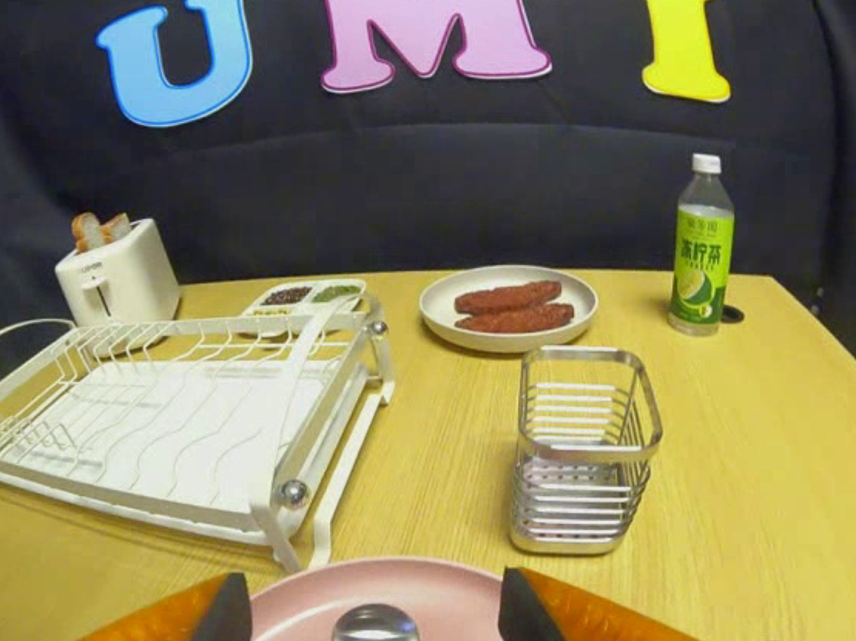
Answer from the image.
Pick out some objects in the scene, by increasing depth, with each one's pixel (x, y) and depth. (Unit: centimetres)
1. metal wire basket: [589, 421], 34.8 cm
2. green bottle: [705, 216], 38.3 cm
3. sausage: [542, 316], 49.8 cm
4. white plate: [435, 302], 56.5 cm
5. white toaster: [131, 278], 56.9 cm

